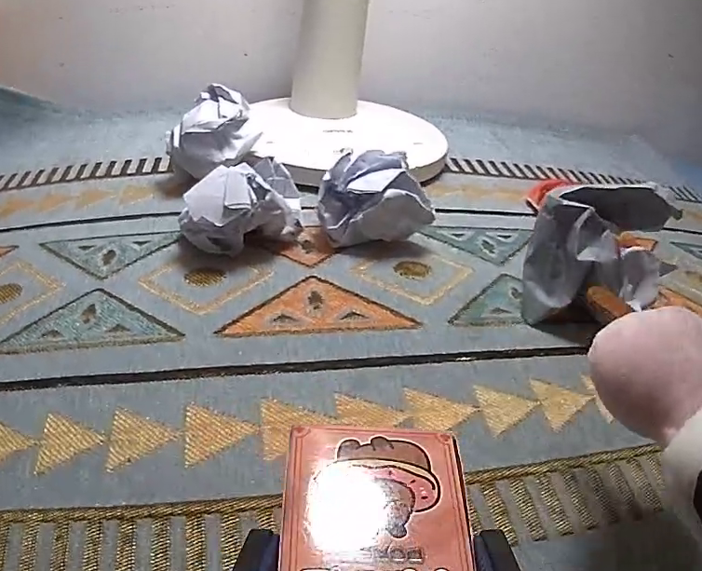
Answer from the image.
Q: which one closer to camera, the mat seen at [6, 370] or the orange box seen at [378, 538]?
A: The orange box.
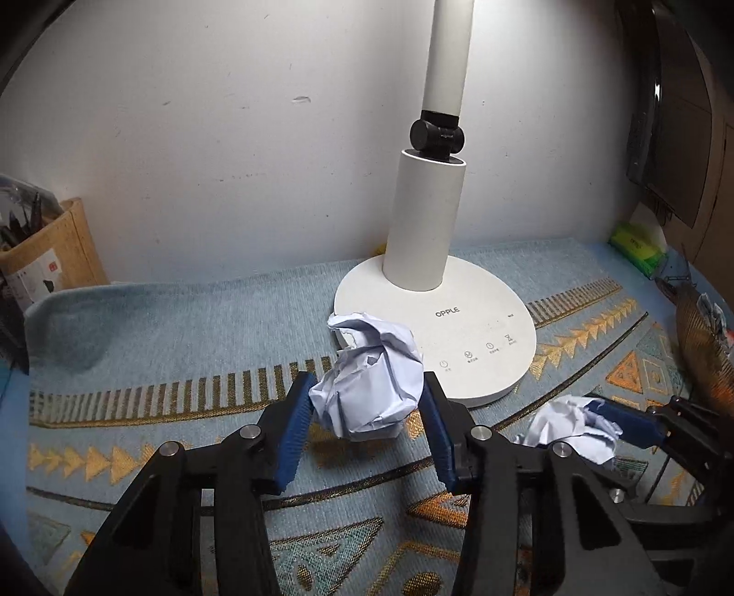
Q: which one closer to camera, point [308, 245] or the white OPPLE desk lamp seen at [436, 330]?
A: The white OPPLE desk lamp seen at [436, 330].
